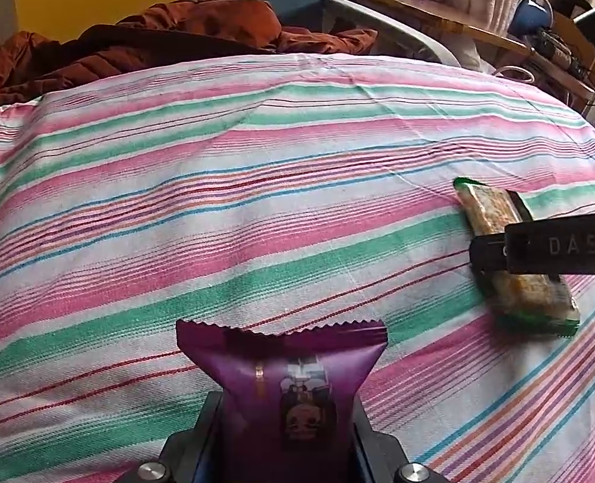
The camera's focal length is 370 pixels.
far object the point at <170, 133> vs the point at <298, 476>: the point at <170, 133>
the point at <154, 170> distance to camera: 20.6 centimetres
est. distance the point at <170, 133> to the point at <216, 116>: 3.8 centimetres
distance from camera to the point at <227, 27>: 43.9 centimetres
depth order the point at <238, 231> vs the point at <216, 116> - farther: the point at <216, 116>
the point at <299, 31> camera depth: 58.3 centimetres
